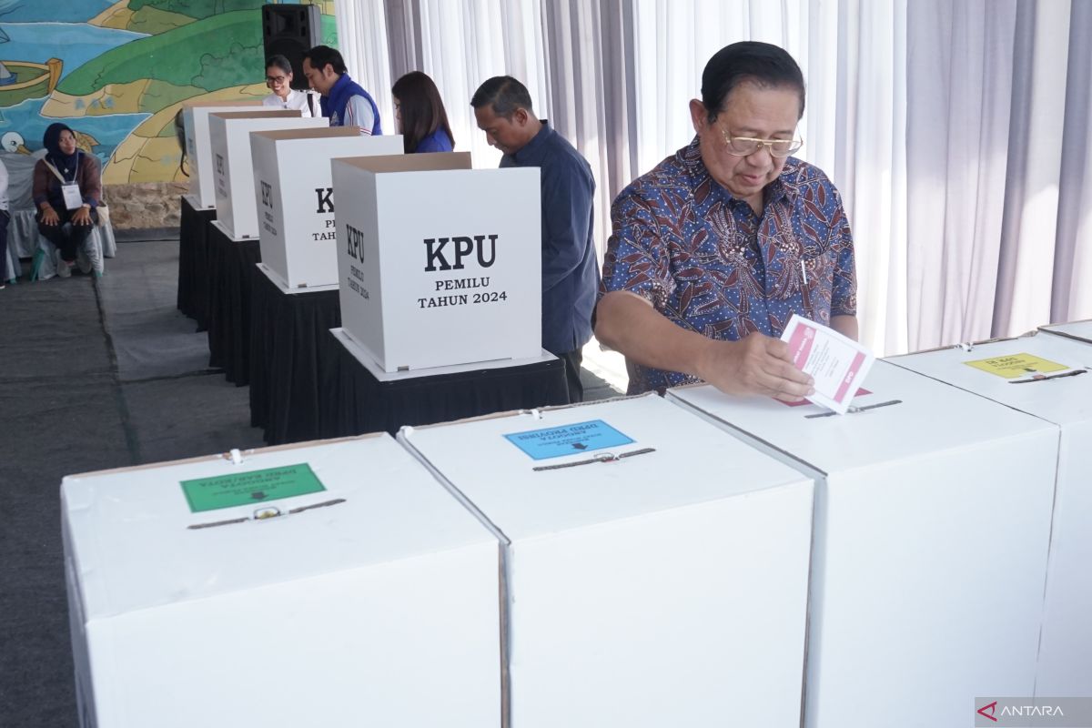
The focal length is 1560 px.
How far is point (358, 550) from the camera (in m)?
2.00
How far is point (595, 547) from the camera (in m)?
2.04
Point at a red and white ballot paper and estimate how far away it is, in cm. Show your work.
Pixel: (828, 361)
Endpoints: (792, 318), (854, 394)
Size in pixels = √((854 - 792)² + (394 - 318)²) = 98 px
Real size ≈ 14.9 cm
Depth = focal length · real size / size in pixels = 1560 · 14.9 / 98 = 237.2 cm
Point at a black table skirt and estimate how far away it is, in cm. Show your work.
Pixel: (428, 393)
Endpoints: (323, 398), (568, 389)
Size in pixels = √((568 - 323)² + (398 - 389)²) = 245 px
Real size ≈ 55.7 cm
Depth = focal length · real size / size in pixels = 1560 · 55.7 / 245 = 354.7 cm
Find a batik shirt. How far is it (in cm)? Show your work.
Pixel: (728, 253)
Endpoints: (606, 256), (851, 251)
Size in pixels = √((851 - 606)² + (256 - 251)²) = 245 px
Real size ≈ 44.3 cm
Depth = focal length · real size / size in pixels = 1560 · 44.3 / 245 = 282.1 cm
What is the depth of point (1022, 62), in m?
3.56
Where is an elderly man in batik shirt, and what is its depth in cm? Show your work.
Pixel: (730, 242)
Endpoints: (697, 379), (772, 45)
Size in pixels = √((772 - 697)² + (379 - 45)²) = 342 px
Real size ≈ 61.7 cm
Depth = focal length · real size / size in pixels = 1560 · 61.7 / 342 = 281.4 cm
